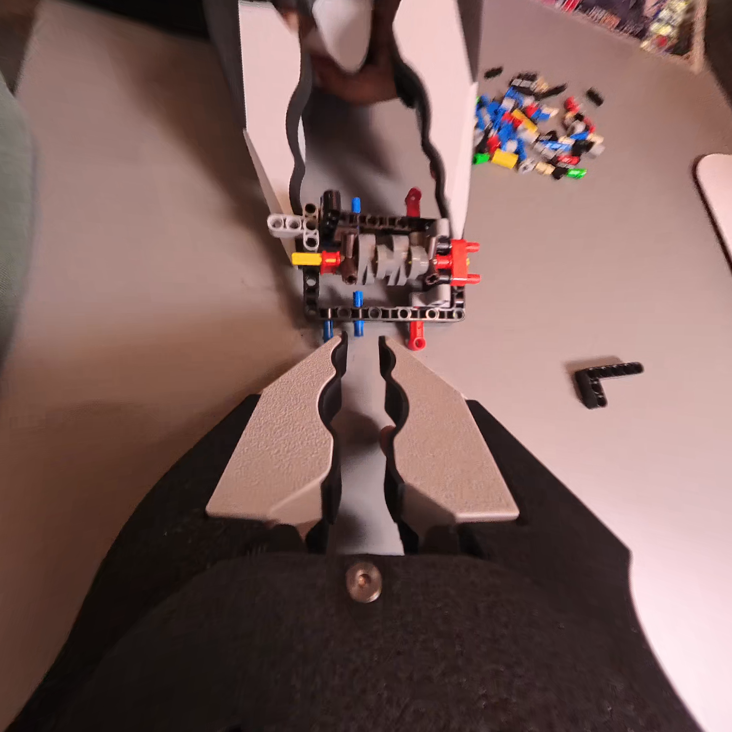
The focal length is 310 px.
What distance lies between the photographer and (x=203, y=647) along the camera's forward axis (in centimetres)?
4.3

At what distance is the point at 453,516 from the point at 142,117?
0.274 meters

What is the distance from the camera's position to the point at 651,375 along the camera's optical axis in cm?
19.1

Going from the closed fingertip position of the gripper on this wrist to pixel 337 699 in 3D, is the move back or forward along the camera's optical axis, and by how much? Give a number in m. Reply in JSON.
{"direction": "back", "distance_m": 0.114}

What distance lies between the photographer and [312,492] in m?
0.068

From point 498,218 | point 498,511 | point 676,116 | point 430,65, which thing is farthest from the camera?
point 676,116

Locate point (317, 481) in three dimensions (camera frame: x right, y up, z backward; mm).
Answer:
(-11, -26, -69)

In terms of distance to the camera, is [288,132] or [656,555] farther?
[656,555]

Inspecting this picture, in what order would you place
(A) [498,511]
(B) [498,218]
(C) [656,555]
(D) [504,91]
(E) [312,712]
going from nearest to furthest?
(E) [312,712]
(A) [498,511]
(C) [656,555]
(B) [498,218]
(D) [504,91]

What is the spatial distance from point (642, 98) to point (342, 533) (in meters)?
0.419

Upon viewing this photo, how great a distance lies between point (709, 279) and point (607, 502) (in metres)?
0.186

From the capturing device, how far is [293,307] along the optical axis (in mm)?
170

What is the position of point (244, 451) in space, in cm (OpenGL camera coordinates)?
(-3.0, -2.1, -7.7)

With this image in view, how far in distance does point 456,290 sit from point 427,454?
116 millimetres

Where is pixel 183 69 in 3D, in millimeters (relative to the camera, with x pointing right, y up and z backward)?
(-122, 198, -206)

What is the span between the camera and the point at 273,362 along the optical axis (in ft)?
0.527

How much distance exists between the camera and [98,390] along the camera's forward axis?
14.5 cm

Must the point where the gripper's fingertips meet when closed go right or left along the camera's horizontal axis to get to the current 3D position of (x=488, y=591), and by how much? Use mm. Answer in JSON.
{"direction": "right", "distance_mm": 19}

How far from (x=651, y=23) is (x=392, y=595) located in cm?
53.2

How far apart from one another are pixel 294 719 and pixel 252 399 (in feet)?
0.230

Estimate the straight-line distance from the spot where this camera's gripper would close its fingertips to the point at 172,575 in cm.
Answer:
11.6

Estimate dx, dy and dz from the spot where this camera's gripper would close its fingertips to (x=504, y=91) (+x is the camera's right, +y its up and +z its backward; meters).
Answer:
(0.110, 0.204, -0.092)

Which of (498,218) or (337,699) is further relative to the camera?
(498,218)

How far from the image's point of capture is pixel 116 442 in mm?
140

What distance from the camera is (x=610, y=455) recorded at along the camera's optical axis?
17.3cm

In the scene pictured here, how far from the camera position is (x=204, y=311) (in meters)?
0.163

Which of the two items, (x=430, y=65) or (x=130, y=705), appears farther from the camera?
(x=430, y=65)
